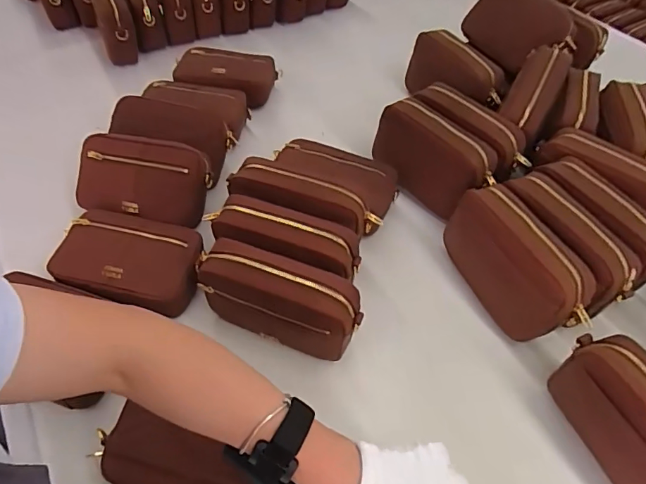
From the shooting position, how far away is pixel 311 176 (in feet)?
2.017

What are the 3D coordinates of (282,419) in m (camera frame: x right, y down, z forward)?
(-0.033, 0.140, 0.361)

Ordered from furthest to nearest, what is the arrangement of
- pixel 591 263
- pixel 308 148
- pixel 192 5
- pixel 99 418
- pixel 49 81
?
pixel 192 5 → pixel 49 81 → pixel 308 148 → pixel 591 263 → pixel 99 418

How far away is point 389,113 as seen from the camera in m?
0.734

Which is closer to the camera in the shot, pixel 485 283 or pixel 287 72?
pixel 485 283

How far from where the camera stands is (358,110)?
888 mm

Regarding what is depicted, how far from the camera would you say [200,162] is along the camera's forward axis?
65.6 centimetres

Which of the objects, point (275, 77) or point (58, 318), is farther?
point (275, 77)

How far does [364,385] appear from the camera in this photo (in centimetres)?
54.9

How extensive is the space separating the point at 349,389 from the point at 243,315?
0.155m

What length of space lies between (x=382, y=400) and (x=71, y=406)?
36.4 centimetres

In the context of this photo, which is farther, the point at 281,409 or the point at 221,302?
the point at 221,302

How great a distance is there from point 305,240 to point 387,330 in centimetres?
15.3

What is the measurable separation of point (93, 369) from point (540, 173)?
0.604 meters

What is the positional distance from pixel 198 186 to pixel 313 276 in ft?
0.814

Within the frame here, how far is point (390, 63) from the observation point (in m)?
0.988

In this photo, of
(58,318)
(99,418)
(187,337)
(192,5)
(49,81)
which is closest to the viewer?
(58,318)

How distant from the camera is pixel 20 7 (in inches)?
40.42

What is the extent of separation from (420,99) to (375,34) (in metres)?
0.441

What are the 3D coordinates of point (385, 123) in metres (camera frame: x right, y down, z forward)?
(0.099, -0.191, 0.753)

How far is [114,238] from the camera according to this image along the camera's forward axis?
611 mm

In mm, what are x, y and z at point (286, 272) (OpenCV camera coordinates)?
(-43, 35, 522)

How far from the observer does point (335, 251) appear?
55.0cm
